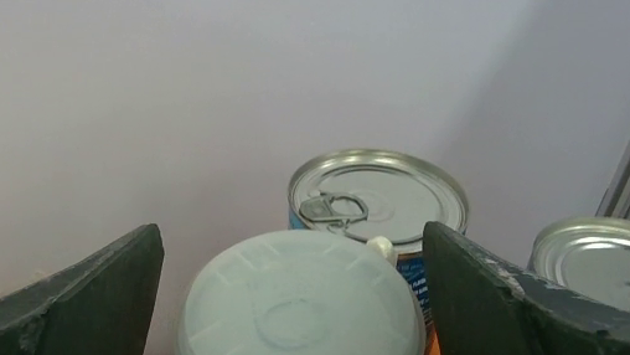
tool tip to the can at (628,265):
0.14 metres
